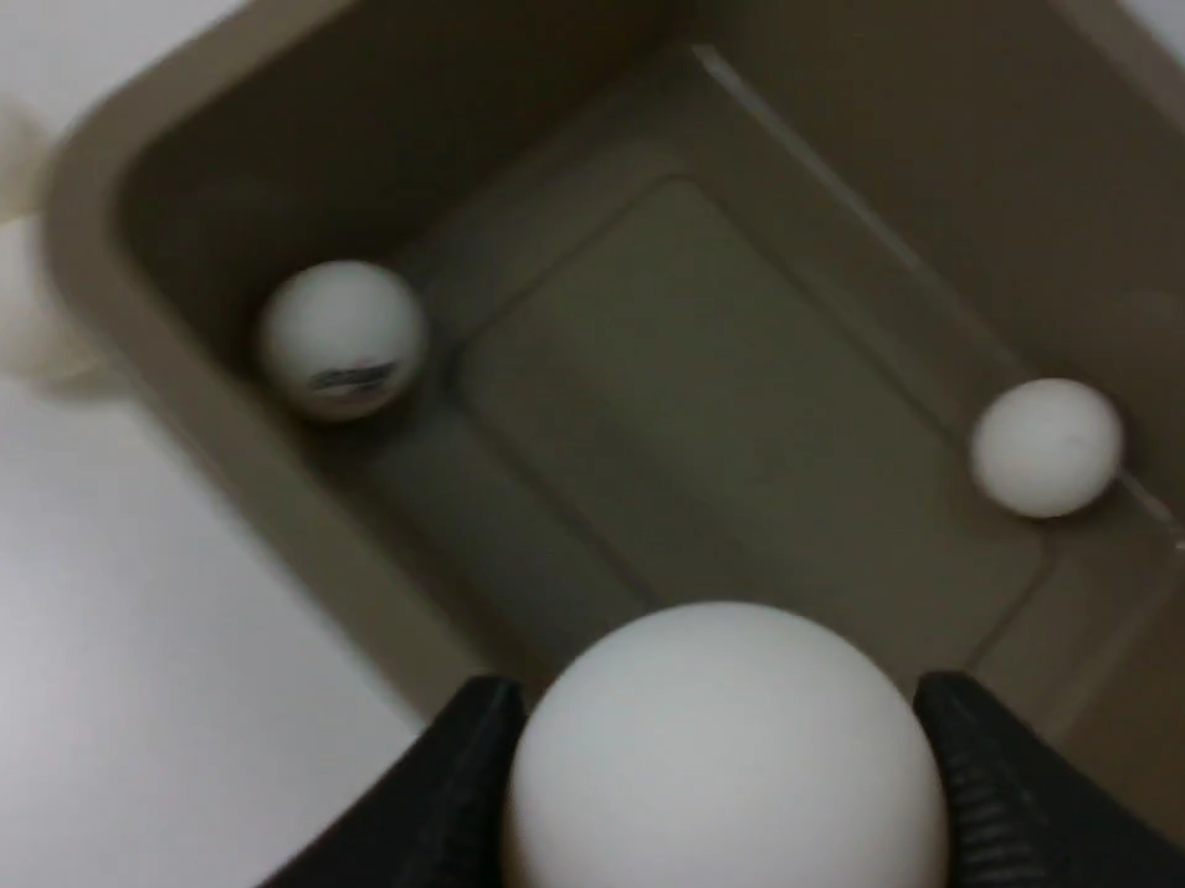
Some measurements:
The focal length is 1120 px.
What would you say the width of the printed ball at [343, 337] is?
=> To grasp the printed ball at [343, 337], the gripper must open about 0.041 m.
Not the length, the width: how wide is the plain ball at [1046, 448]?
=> The estimated width of the plain ball at [1046, 448] is 0.043 m.
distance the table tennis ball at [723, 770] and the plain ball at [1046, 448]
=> The distance of the table tennis ball at [723, 770] from the plain ball at [1046, 448] is about 0.242 m.
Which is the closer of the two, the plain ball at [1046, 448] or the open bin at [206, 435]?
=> From the camera's viewpoint, the closer of the plain ball at [1046, 448] and the open bin at [206, 435] is the open bin.
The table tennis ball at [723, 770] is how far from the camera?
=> From where the picture was taken, the table tennis ball at [723, 770] is about 0.095 m away.
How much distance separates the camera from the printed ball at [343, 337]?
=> Judging by eye, the printed ball at [343, 337] is 0.269 m from the camera.
